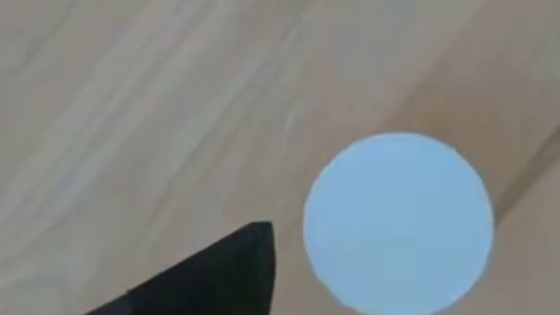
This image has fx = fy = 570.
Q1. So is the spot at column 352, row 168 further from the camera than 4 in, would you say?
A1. Yes.

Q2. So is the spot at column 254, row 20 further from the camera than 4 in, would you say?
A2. Yes.

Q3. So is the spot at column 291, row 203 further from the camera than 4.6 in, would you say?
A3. Yes.

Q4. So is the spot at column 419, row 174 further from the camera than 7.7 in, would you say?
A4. No.

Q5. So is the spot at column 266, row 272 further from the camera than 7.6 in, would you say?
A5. No.

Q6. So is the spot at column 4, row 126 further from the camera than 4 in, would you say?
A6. Yes.

